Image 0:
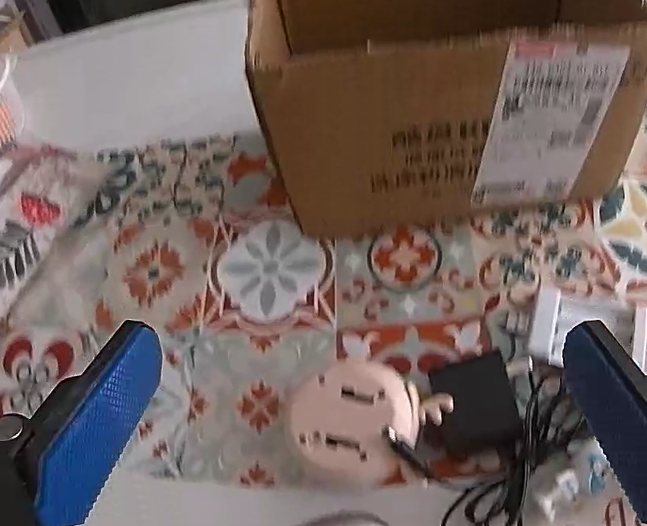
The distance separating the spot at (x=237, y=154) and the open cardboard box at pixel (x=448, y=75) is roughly 9.2 inches.
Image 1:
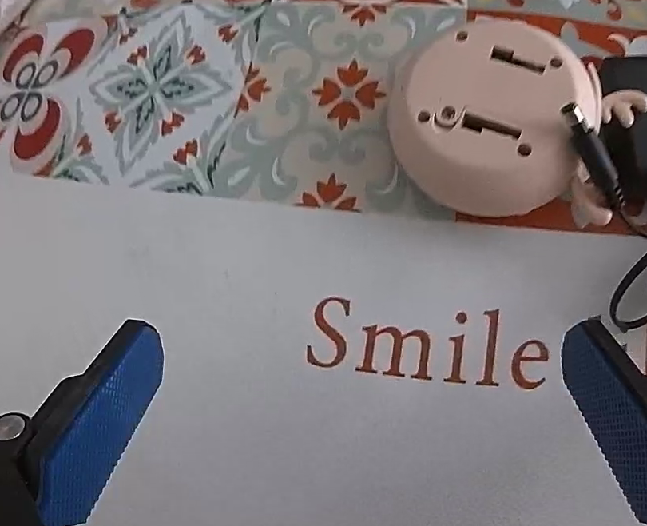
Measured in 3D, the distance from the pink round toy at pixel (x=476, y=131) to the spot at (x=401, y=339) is 2.8 inches.
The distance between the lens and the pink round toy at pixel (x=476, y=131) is 5.6 inches.
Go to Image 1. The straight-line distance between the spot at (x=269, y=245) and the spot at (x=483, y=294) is 3.1 inches.
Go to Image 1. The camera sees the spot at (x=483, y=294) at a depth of 6.3 inches.
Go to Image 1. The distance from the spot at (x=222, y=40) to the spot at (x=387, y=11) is 3.1 inches.
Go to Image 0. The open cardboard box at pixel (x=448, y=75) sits 8.8 inches from the camera.
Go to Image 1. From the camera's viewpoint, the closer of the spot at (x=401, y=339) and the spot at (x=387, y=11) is the spot at (x=401, y=339).
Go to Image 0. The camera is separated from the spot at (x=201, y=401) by 11.7 inches.
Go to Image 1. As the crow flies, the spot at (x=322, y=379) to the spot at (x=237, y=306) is 1.6 inches.
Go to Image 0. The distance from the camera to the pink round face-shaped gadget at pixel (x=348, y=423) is 9.5 inches.
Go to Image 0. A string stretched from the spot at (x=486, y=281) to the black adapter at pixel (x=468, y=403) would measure 3.7 inches.
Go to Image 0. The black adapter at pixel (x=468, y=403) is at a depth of 9.5 inches.
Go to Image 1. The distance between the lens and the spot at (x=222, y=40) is 8.3 inches.
